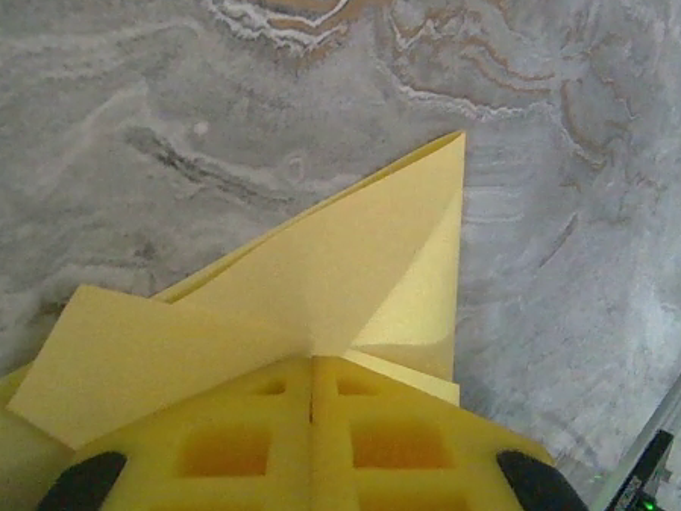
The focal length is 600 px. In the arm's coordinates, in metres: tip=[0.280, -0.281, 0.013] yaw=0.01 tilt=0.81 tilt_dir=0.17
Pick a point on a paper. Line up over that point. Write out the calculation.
Paper: at (360, 267)
Going straight down, the gripper lands at: (300, 388)
Offset right in the image ≈ 0.011 m
Offset up in the image ≈ 0.018 m
Image right, in the arm's axes = (cos(yaw), sin(yaw)) = (cos(0.01), sin(0.01)) = (1.000, 0.010)
Image up, in the arm's axes = (-sin(yaw), cos(yaw)) = (-0.010, 1.000)
Move = offset right · image right + offset up · image up = 0.011 · (1.000, 0.010) + 0.018 · (-0.010, 1.000) = (0.011, 0.018) m
Goal = tip + move = (0.280, -0.281) + (0.011, 0.018) = (0.291, -0.263) m
Distance to move = √(0.011² + 0.018²) = 0.021 m
Already lined up (within 0.02 m)? 0.021 ≥ 0.02, so no
